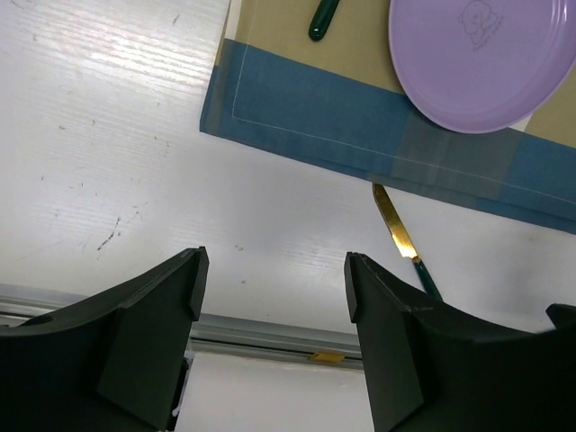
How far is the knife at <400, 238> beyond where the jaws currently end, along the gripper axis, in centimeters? 15.3 cm
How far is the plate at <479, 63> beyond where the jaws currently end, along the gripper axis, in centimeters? 25.5 cm
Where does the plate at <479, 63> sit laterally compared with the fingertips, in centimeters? right by 19.1 cm
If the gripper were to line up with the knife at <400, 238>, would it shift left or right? right
